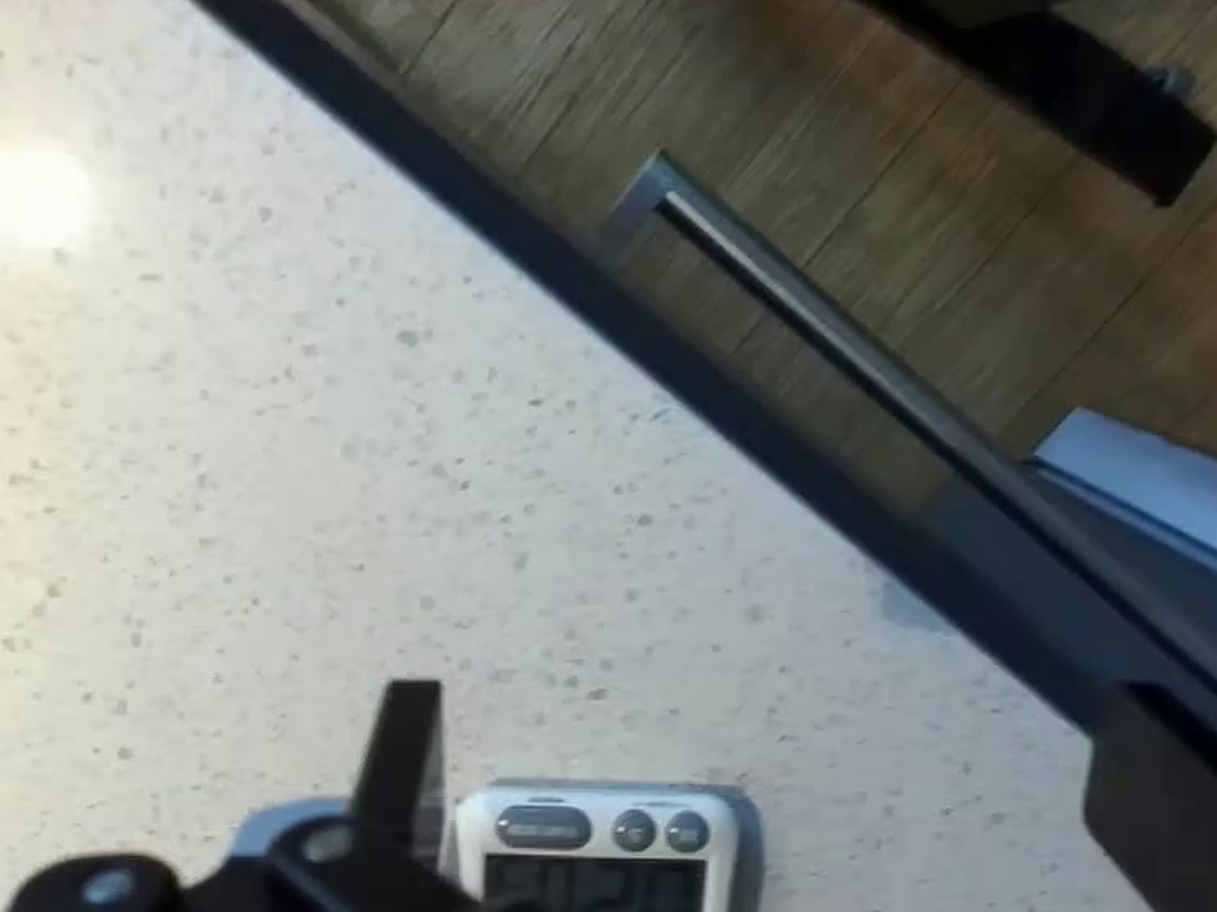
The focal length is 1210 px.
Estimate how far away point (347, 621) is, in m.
0.336
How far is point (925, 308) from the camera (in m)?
1.252
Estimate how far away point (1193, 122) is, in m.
1.086
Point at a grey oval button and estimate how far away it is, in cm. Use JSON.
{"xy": [535, 827], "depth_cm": 34.1}
